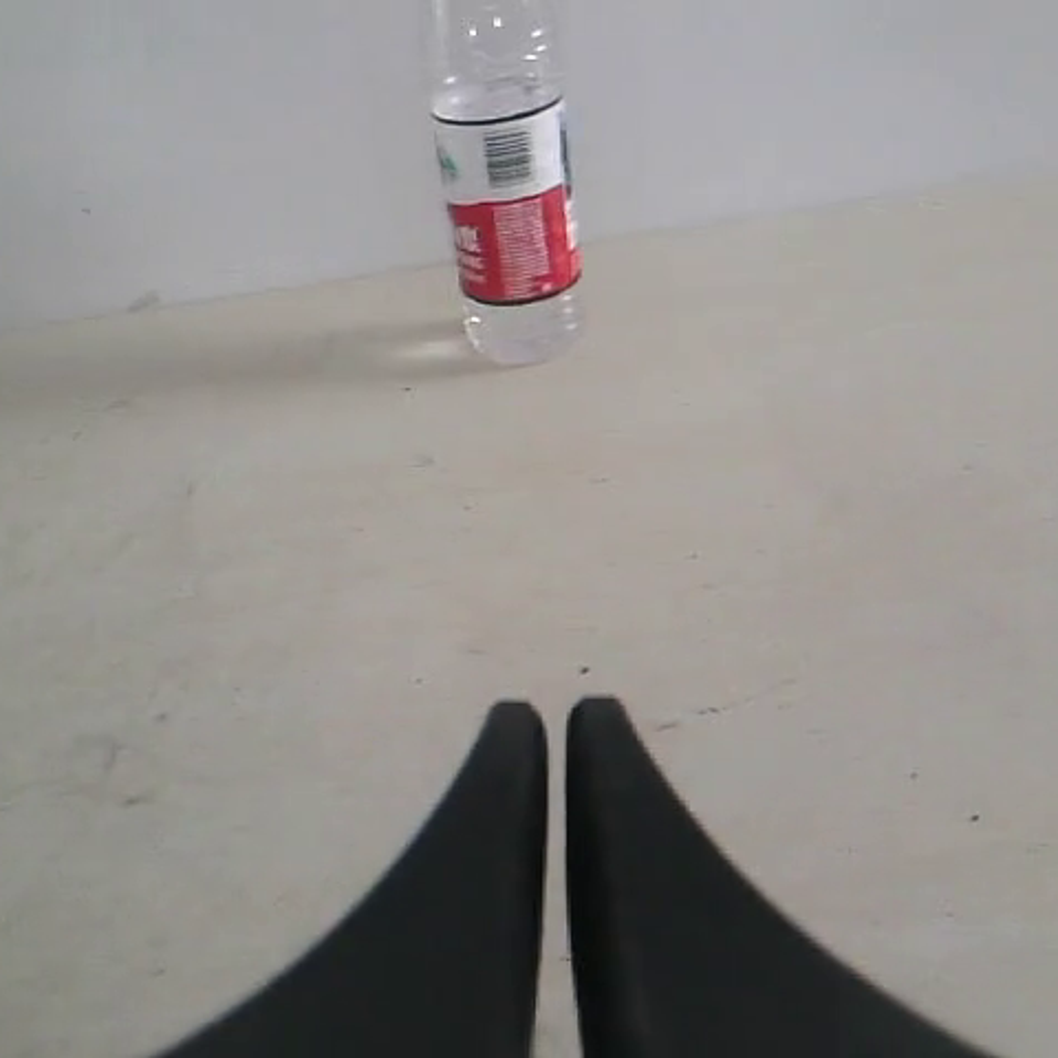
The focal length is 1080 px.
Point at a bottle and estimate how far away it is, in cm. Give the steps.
Pixel: (501, 120)
Edge pixels: (444, 186), (569, 173)
Apparent span = sqrt((569 - 444)^2 + (186 - 173)^2) = 126 px
Actual span: about 6.1 cm
Distance = focal length * actual span / apparent span = 1080 * 6.1 / 126 = 52.3 cm
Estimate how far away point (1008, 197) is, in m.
0.66
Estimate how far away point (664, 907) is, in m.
0.08
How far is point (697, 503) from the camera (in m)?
0.45
